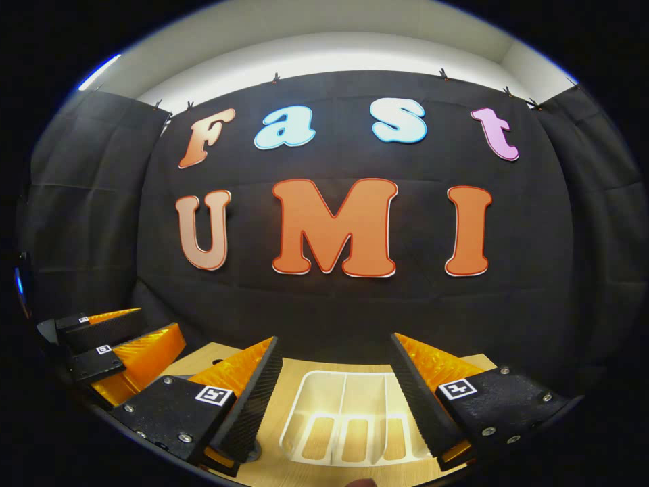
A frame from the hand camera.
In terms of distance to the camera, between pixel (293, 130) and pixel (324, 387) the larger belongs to pixel (293, 130).
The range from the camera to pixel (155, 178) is 725mm.
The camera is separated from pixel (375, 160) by 582mm.
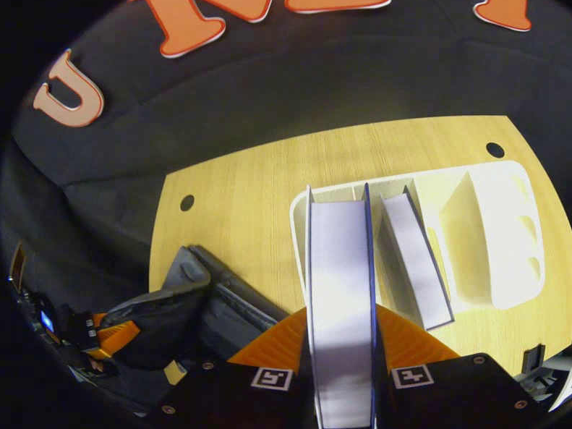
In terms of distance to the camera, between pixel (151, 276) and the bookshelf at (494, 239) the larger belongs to pixel (151, 276).
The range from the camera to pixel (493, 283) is 190mm.
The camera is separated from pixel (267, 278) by 473mm.
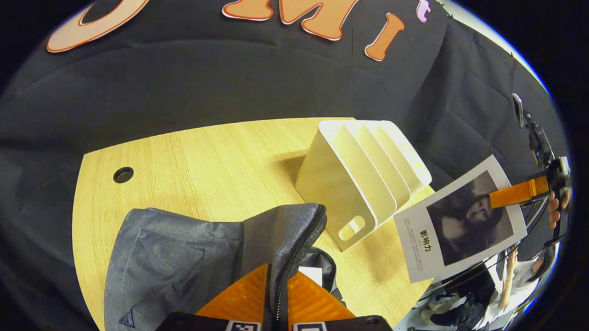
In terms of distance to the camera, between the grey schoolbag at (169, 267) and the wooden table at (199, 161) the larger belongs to the wooden table.
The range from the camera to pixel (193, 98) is 490mm.
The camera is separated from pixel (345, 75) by 698mm.
